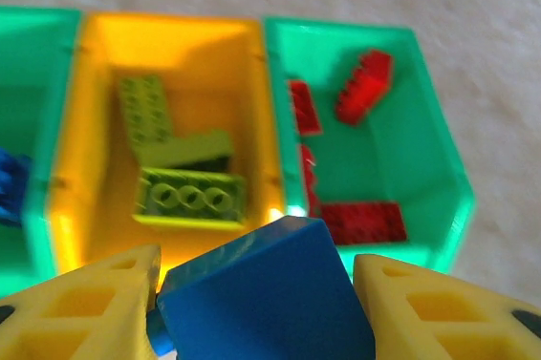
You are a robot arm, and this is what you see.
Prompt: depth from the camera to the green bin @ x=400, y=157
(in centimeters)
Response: 29.4 cm

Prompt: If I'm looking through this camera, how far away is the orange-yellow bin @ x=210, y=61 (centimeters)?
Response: 29.0 cm

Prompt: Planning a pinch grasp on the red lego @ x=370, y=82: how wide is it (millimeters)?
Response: 28 mm

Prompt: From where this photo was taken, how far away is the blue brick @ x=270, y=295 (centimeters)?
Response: 7.5 cm

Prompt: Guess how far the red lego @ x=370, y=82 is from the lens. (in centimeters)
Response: 27.9 cm

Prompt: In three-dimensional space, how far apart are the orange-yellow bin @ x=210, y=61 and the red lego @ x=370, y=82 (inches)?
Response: 4.8 in

